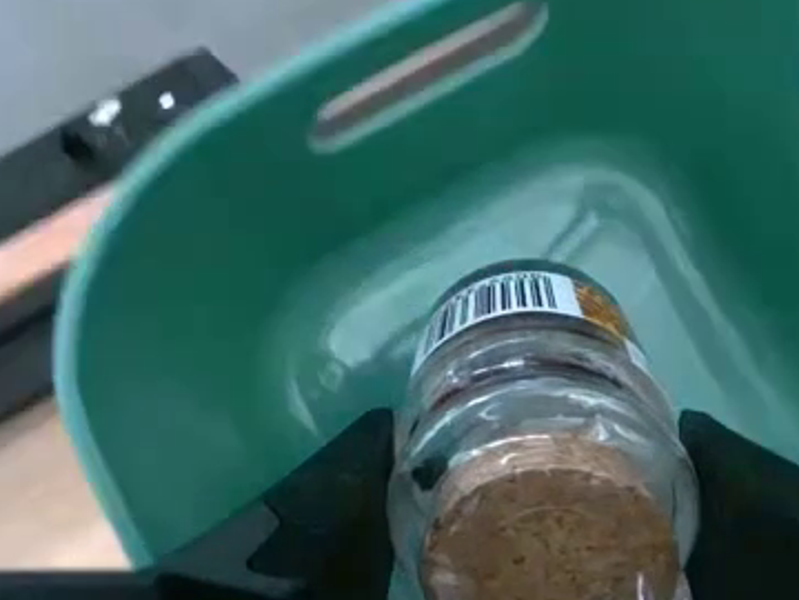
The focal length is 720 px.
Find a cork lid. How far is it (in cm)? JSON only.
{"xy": [547, 545], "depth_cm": 8.1}
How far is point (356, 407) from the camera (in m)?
0.17
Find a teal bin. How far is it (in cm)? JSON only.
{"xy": [562, 114], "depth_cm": 17.2}
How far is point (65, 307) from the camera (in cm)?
9.2
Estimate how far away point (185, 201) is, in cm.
10.8
